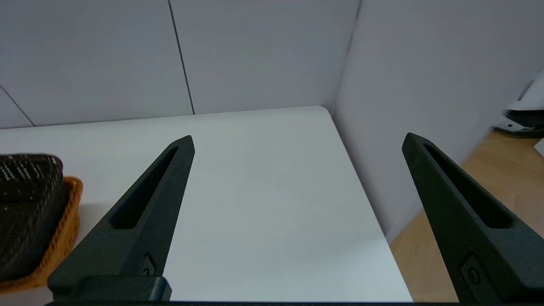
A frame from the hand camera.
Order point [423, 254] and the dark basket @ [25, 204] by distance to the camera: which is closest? the dark basket @ [25, 204]
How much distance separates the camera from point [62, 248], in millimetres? approx. 430 millimetres
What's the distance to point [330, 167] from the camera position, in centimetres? approx. 66.5 centimetres
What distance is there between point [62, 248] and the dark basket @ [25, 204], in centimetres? approx. 16.8 centimetres
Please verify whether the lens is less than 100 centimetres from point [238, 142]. yes
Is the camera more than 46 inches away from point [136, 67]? no
